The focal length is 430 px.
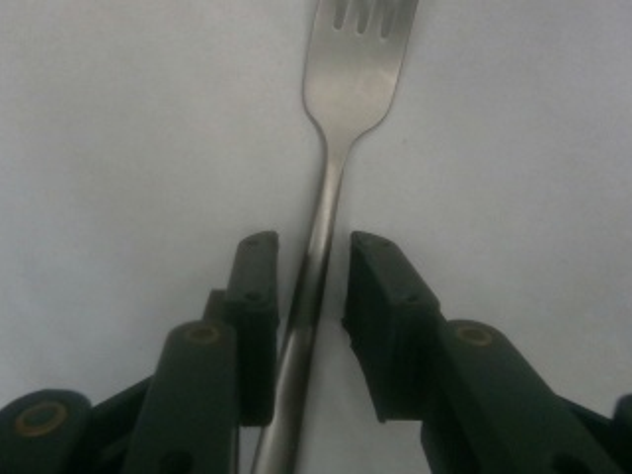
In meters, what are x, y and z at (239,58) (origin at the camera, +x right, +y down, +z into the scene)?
(-0.020, -0.046, 0.108)

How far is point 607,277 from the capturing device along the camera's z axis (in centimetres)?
11.8

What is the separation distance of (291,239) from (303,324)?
2.2 centimetres

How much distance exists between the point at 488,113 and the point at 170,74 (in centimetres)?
8.2

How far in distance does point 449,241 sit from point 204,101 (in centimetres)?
7.3

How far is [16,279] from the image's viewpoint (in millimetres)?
106

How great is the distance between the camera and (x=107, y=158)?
0.107 m

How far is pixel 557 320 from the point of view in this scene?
117 mm

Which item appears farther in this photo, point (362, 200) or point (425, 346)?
point (362, 200)

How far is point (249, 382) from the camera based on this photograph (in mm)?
71

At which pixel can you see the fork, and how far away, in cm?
[358,89], 11.0 cm

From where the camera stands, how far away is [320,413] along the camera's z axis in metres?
0.113

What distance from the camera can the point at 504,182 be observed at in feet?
0.377

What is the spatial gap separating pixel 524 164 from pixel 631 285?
4.2 centimetres

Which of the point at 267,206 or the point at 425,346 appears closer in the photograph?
the point at 425,346

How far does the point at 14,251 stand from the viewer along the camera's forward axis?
10.5 cm

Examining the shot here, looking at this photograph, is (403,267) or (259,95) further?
(259,95)

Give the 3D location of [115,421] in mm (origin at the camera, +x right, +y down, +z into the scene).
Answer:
(-28, 26, 58)
